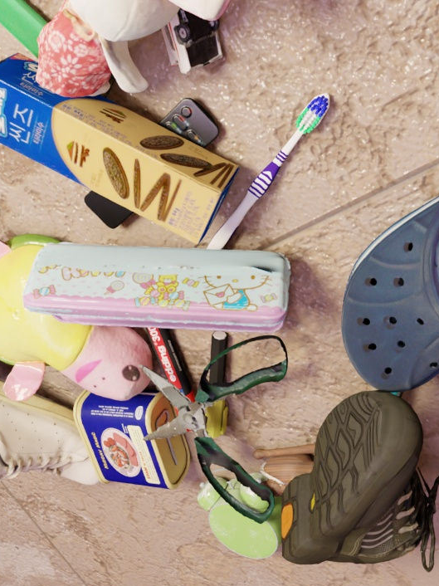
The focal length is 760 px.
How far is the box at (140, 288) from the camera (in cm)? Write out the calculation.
Edge pixels: (25, 282), (288, 293)
Real size parallel to the image plane ≈ 21.9 cm
Size in pixels = √((288 − 25)² + (293 − 282)²) = 263 px
Depth = focal length × real size / size in pixels = 760 × 21.9 / 263 = 63.3 cm
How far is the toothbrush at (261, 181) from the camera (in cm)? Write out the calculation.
Edge pixels: (328, 93), (211, 249)
Real size parallel to the image plane ≈ 15.6 cm
Size in pixels = √((328 − 211)² + (249 − 93)²) = 195 px
Depth = focal length × real size / size in pixels = 760 × 15.6 / 195 = 60.8 cm
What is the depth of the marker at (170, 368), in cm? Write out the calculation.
Edge pixels: (163, 328), (189, 400)
Real size parallel to the image plane ≈ 7.6 cm
Size in pixels = √((189 − 163)² + (400 − 328)²) = 77 px
Depth = focal length × real size / size in pixels = 760 × 7.6 / 77 = 75.0 cm
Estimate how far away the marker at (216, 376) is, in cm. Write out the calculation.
Edge pixels: (217, 331), (216, 437)
Real size parallel to the image plane ≈ 10.4 cm
Size in pixels = √((217 − 216)² + (437 − 331)²) = 106 px
Depth = focal length × real size / size in pixels = 760 × 10.4 / 106 = 74.6 cm
